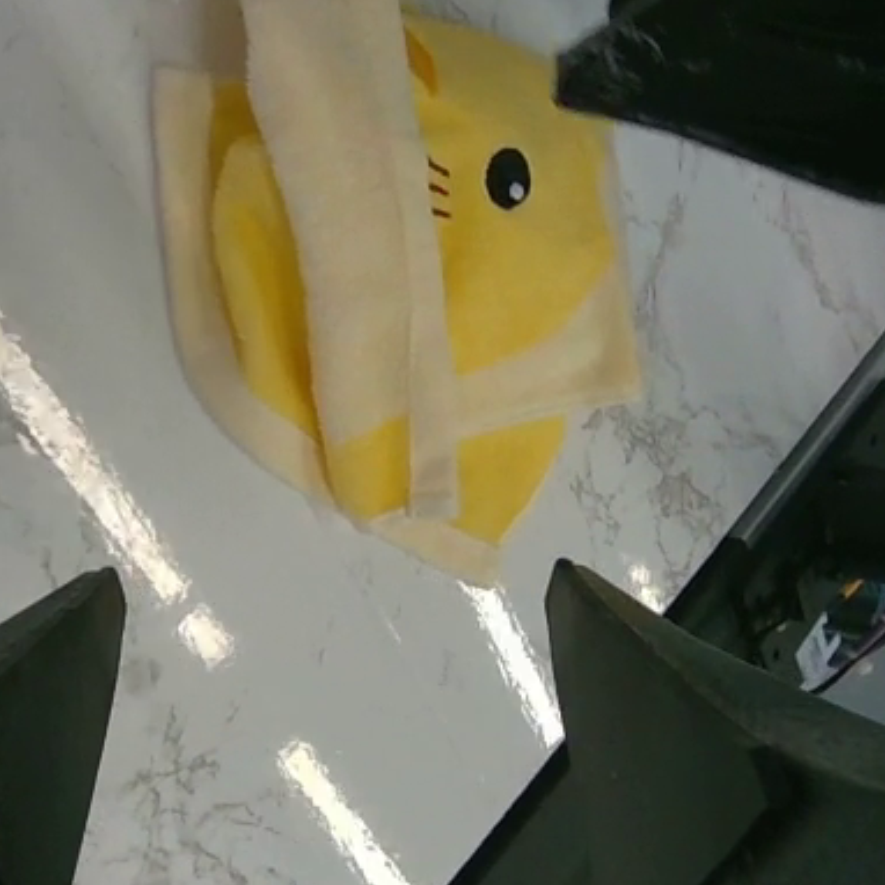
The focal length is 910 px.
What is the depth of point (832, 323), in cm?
50.6
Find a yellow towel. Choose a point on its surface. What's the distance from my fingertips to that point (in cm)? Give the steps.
Where the fingertips would meet: pixel (329, 590), depth ≈ 14.9 cm
Yellow towel: pixel (397, 262), depth ≈ 26.3 cm
Ahead = object depth − fingertip depth = 26.3 − 14.9 = 11.4 cm
Right of the fingertips ≈ 1.8 cm
Down from the fingertips ≈ -8.0 cm
Distance = √(ahead² + right² + down²) = √(11.4² + 1.8² + (-8.0)²) = 14.0 cm
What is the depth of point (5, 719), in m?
0.10
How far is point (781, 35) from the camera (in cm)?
18.3
